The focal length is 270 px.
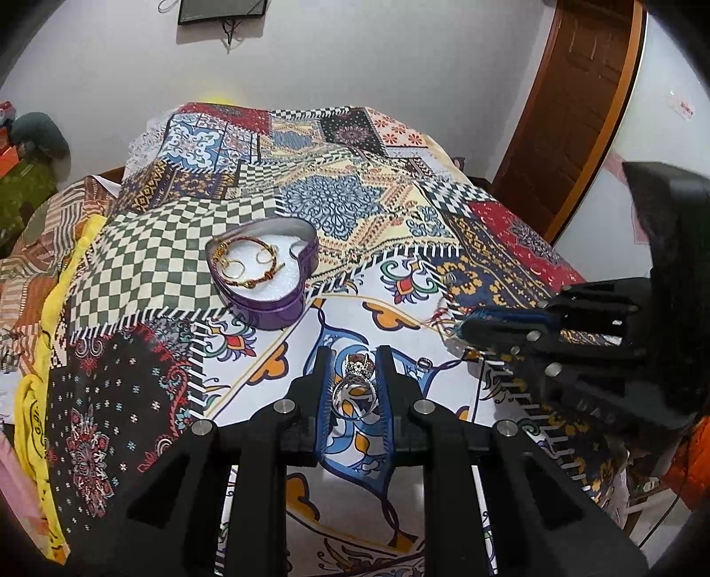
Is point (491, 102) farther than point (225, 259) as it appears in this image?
Yes

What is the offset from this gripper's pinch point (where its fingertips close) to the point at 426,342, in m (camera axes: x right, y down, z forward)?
(0.047, 0.003, 0.043)

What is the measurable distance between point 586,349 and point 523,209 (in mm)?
2028

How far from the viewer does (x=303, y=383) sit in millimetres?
89

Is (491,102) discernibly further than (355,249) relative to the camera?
Yes

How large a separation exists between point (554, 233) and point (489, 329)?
128.3cm

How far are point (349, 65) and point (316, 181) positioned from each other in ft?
4.041

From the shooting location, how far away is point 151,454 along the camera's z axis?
4.40 inches

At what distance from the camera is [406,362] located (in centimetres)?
16.1

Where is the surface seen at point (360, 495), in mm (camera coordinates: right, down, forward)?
(2, 97, 99)

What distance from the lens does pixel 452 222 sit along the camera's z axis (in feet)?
0.995

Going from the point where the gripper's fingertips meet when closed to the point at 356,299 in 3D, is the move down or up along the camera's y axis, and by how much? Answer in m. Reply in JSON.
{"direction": "up", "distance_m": 0.025}

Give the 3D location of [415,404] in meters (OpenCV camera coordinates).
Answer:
(0.018, 0.036, 0.076)

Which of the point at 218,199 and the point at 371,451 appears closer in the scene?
the point at 371,451

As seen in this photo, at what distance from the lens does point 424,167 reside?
59.9 centimetres

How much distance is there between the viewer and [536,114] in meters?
1.371

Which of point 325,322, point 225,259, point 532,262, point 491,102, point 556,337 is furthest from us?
point 491,102

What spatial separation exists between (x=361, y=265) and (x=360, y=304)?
50 millimetres

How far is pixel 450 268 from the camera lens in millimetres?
233

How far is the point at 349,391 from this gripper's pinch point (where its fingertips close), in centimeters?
2.8

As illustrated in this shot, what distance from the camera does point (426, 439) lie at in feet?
0.214

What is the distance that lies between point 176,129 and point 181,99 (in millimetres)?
903

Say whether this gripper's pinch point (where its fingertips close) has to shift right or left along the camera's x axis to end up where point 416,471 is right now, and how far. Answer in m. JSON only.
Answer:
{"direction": "right", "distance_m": 0.029}

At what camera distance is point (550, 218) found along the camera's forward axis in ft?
4.694

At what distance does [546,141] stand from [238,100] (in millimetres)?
1946

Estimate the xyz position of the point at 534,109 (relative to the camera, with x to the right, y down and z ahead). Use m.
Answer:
(1.313, -1.297, 1.369)

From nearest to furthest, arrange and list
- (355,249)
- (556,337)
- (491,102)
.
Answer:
(556,337), (355,249), (491,102)
